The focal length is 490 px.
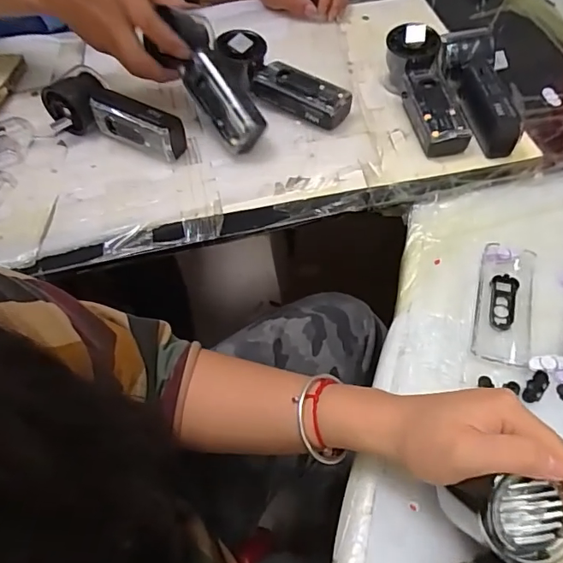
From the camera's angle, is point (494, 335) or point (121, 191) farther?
point (121, 191)

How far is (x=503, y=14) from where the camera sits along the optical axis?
0.69m

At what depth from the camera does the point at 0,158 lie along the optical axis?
0.53 metres

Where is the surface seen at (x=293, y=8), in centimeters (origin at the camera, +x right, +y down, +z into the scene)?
(1.6, -37.8, 68.3)

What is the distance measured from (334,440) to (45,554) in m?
0.18

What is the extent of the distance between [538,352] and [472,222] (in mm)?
135

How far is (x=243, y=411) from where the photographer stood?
35.2 cm

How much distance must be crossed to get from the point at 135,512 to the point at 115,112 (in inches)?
15.30

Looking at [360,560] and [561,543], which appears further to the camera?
[360,560]

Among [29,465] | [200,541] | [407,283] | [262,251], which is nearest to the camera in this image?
[29,465]

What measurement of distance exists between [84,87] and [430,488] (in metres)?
0.52

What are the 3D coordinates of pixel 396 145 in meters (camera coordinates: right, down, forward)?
(0.124, -0.146, 0.531)

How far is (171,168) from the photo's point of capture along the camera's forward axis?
52.0cm

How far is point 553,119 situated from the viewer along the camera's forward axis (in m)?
0.54

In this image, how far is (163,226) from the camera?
1.559ft

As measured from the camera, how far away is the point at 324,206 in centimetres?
47.7

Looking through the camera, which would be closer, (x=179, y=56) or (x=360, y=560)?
(x=360, y=560)

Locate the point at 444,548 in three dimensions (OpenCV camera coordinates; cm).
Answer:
(10.4, 17.0, 31.5)

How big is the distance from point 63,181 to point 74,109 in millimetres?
84

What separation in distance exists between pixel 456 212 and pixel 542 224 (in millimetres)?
77

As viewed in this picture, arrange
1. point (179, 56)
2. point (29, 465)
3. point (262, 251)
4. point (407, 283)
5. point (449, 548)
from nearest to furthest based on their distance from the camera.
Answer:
point (29, 465) → point (449, 548) → point (407, 283) → point (179, 56) → point (262, 251)

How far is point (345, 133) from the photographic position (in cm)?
54.0

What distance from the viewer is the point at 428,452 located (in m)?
0.28
